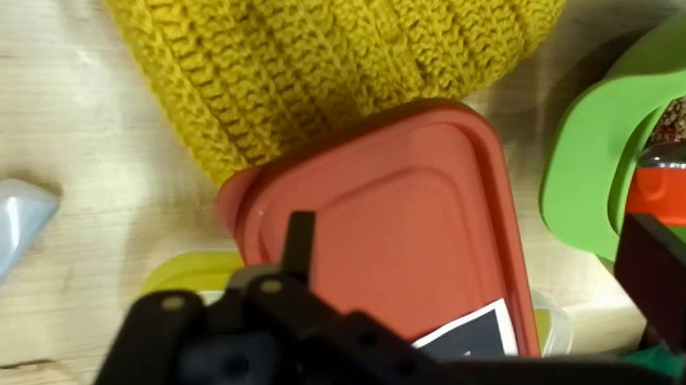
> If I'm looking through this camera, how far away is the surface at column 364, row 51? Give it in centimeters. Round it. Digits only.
24
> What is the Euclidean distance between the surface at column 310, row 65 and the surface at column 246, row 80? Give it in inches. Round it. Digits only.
1
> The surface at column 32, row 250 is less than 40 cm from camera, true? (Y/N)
Y
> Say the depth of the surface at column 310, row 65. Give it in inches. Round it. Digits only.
9
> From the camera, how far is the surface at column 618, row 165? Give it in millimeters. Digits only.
252
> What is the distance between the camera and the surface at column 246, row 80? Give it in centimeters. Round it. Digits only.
22
